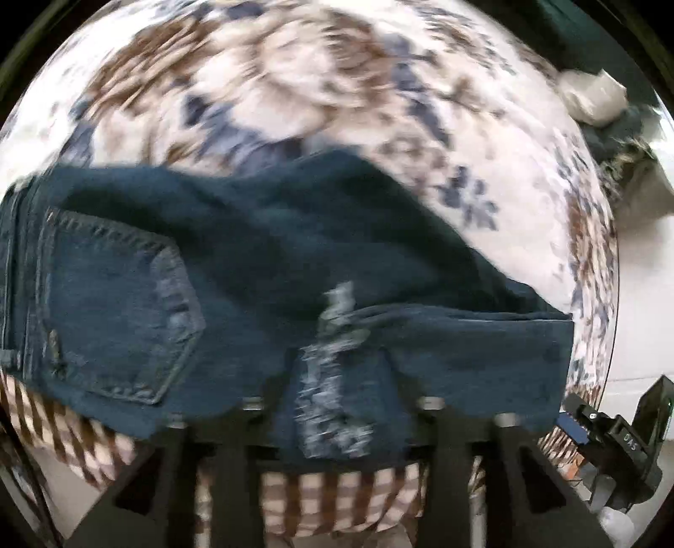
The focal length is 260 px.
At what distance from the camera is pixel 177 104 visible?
132mm

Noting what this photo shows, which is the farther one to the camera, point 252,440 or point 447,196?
point 447,196

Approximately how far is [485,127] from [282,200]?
245 millimetres

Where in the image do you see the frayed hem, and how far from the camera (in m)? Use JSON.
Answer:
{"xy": [332, 379], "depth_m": 0.132}

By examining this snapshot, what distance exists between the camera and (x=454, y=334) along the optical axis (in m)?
0.143

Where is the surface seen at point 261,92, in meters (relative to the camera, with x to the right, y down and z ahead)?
(-0.059, -0.146, 0.151)

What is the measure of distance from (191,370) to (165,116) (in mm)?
181

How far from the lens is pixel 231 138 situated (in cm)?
14.6

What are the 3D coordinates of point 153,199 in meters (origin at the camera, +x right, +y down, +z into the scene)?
(-0.107, -0.049, 0.116)

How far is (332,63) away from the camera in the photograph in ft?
0.543

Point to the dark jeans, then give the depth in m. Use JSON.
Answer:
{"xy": [260, 270], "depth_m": 0.133}

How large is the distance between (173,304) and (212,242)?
4.2 centimetres

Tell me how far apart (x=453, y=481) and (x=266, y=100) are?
0.229m

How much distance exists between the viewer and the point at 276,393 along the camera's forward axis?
0.085 meters

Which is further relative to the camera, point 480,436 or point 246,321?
point 246,321

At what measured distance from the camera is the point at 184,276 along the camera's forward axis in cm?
12.8

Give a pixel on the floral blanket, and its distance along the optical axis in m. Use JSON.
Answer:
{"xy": [319, 84], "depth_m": 0.163}

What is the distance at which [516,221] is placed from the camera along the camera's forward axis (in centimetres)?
22.1

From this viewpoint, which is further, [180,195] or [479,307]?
[479,307]

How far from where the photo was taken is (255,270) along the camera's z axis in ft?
0.436
